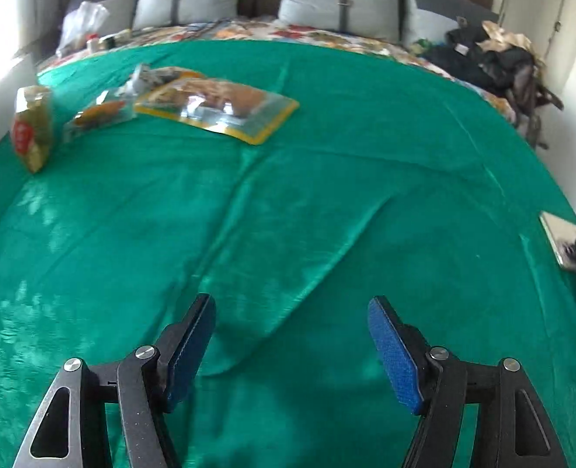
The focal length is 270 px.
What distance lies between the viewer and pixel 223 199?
6.63 inches

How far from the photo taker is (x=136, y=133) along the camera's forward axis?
21.0cm

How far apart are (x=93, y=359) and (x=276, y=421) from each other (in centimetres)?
9.5

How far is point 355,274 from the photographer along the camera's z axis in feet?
0.47

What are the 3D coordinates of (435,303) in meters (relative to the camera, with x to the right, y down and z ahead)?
(0.085, 0.040, 0.135)

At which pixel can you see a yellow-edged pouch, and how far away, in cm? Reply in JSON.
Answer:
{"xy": [223, 112], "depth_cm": 20.8}

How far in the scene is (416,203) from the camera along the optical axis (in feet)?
0.59

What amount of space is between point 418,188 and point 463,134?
6.55 inches

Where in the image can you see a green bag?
(32, 128)

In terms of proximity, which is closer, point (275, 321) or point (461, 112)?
point (275, 321)

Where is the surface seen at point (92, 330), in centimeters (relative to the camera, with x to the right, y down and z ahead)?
(-10.3, 5.2, 10.8)

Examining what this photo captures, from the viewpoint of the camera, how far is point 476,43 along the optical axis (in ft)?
2.39

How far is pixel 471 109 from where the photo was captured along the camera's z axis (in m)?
0.34

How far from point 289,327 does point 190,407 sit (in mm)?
61

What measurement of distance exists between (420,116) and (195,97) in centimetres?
25.5

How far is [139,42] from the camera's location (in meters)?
0.70

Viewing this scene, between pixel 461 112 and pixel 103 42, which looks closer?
pixel 461 112

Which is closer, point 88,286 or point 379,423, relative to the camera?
point 379,423

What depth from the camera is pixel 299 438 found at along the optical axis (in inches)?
3.60
